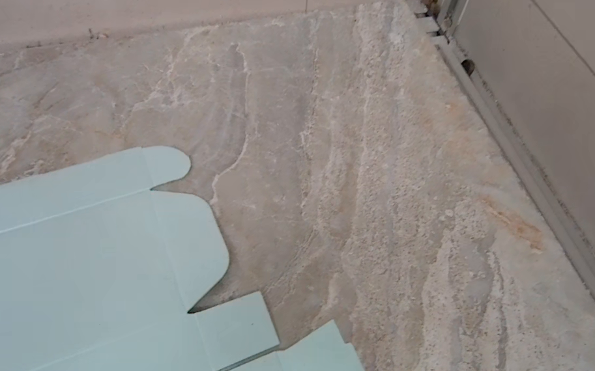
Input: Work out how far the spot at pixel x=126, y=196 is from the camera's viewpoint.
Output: 12.6 in
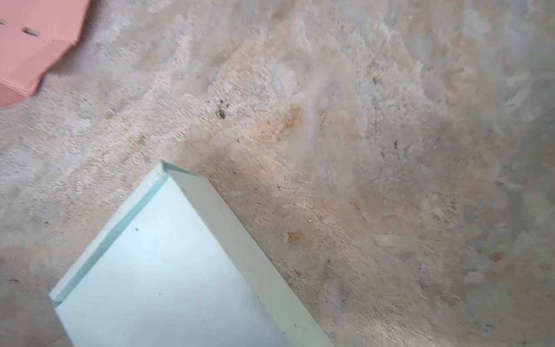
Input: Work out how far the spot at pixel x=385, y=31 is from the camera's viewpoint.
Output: 6.6 in
